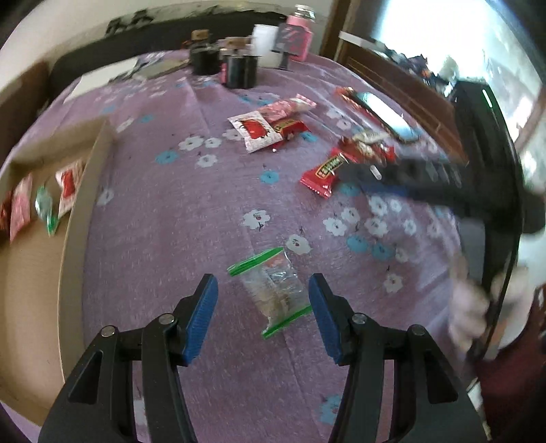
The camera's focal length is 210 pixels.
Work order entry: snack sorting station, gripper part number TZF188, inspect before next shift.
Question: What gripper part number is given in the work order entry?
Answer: The gripper part number is TZF188.

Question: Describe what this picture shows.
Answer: A black two-fingered gripper reaches toward a small clear packet on a flowered cloth, with red snack wrappers, a phone, jars and a cardboard box around it, while a person's hand holds a black device on the right.

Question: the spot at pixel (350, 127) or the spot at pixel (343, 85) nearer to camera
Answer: That's the spot at pixel (350, 127).

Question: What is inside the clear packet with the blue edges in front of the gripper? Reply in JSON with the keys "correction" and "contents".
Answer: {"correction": "The edges of the packet are green, not blue.", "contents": "something pale that can't be clearly identified"}

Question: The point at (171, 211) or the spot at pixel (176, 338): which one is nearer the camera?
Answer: The spot at pixel (176, 338) is the nearer one.

